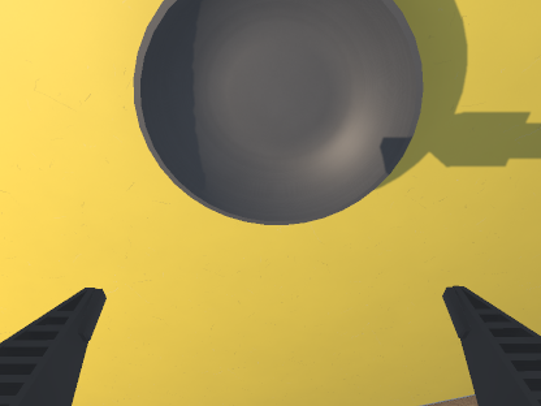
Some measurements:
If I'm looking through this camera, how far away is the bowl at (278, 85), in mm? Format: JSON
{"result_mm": 209}
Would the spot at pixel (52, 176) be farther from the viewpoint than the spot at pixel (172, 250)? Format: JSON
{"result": false}
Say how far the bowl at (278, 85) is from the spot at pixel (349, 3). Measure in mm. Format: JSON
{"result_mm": 52}
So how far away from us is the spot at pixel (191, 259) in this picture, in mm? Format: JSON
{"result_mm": 296}
